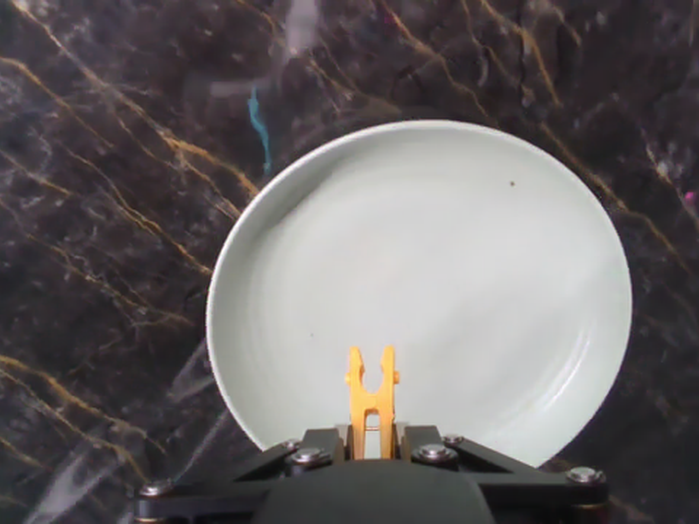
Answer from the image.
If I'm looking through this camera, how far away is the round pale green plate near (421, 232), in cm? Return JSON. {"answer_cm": 31.4}
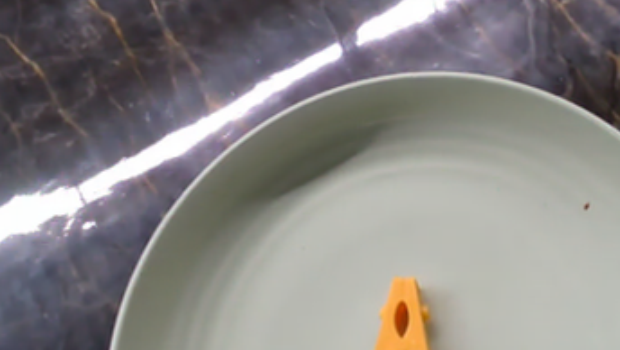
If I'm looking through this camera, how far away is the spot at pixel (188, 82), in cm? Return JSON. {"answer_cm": 35.1}
